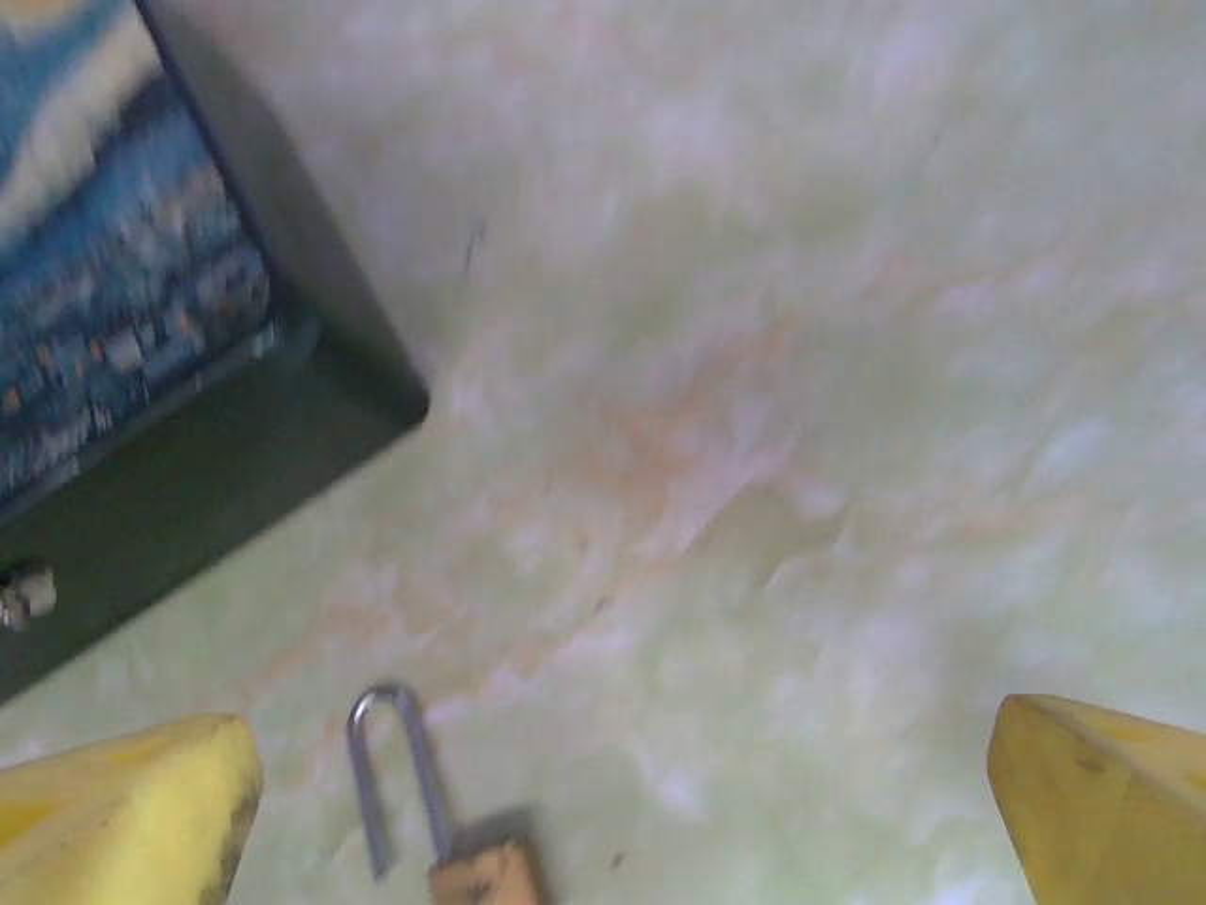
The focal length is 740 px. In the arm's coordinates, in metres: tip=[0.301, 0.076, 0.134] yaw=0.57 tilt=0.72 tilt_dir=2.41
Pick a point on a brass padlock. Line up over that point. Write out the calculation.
Brass padlock: pixel (496, 875)
Spot straight below the gripper: (719, 684)
Offset right in the picture ≈ -0.064 m
Offset up in the picture ≈ -0.049 m
Picture right, in the arm's axes = (cos(yaw), sin(yaw)) = (cos(0.57), sin(0.57)) = (0.842, 0.540)
Picture up, in the arm's axes = (-sin(yaw), cos(yaw)) = (-0.540, 0.842)
Move = offset right · picture right + offset up · picture up = -0.064 · (0.842, 0.540) + (-0.049) · (-0.540, 0.842) = (-0.027, -0.076) m
Target = tip + move = (0.301, 0.076) + (-0.027, -0.076) = (0.274, 0.000) m
Length of the move = √((-0.027)² + (-0.076)²) = 0.081 m
Already lined up (within 0.02 m)? 0.081 ≥ 0.02, so no
